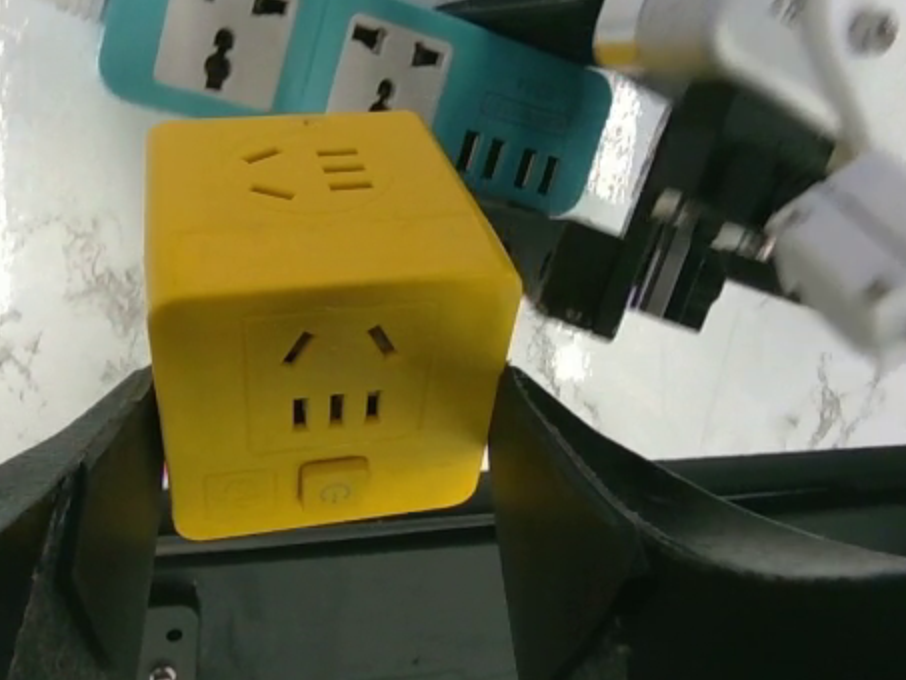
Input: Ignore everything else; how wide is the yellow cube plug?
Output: 5.6 cm
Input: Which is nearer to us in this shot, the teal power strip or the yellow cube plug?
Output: The yellow cube plug
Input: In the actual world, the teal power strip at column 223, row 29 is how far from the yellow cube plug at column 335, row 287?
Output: 12.5 cm
